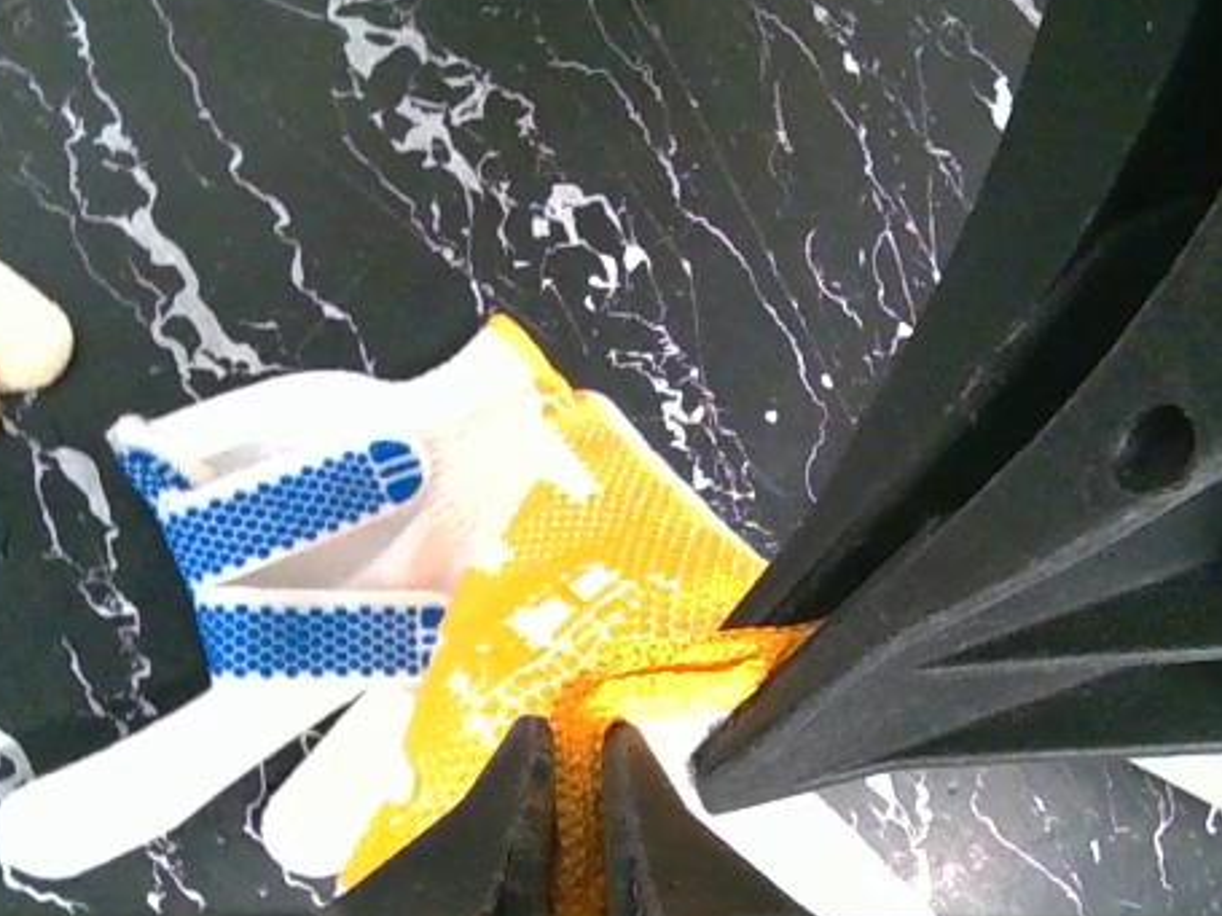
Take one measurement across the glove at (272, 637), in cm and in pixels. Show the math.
Physical span ≈ 12.0 cm
Opposite edges: (209, 402), (313, 788)
Apparent span = √((313 - 209)² + (788 - 402)²) = 400 px
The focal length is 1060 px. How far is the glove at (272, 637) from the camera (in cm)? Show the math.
Depth = focal length · physical span / apparent span = 1060 · 12.0 / 400 = 31.8 cm
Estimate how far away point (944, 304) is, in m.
0.13
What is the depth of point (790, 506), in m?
0.37
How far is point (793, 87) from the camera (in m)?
0.39
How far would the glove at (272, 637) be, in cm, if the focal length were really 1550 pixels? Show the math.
Depth = focal length · physical span / apparent span = 1550 · 12.0 / 400 = 46.5 cm
